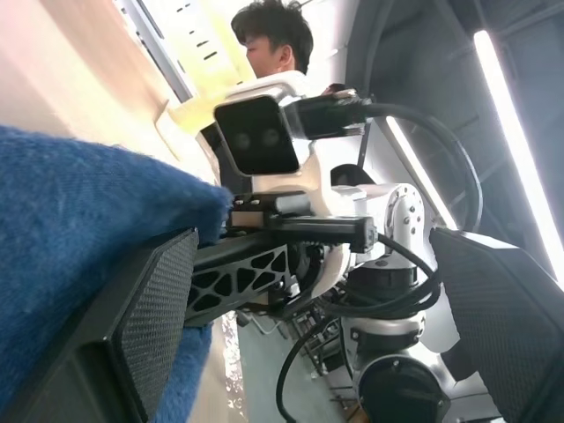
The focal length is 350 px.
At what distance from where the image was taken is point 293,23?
893 mm

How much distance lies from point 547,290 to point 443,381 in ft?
0.72

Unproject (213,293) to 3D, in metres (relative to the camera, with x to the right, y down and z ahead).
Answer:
(-0.021, 0.025, 0.110)

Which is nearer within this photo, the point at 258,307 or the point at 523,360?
the point at 523,360

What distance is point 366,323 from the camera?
272mm

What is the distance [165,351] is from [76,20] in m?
0.29

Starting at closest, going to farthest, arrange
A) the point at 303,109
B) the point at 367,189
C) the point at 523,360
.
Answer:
the point at 523,360 → the point at 303,109 → the point at 367,189

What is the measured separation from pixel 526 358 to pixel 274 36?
3.162 feet

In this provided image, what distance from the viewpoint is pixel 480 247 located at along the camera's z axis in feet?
0.25

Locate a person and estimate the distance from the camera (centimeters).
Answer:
(269,40), 89.1 centimeters

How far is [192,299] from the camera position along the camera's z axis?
10.8cm

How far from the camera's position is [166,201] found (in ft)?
0.30

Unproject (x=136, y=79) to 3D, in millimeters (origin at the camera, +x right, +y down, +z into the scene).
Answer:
(-144, -135, 342)

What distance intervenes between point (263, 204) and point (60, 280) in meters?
0.09

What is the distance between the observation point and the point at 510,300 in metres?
0.07

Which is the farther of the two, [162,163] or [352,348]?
[352,348]

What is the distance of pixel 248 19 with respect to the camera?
88.6 centimetres

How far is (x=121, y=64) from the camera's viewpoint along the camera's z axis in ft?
1.05
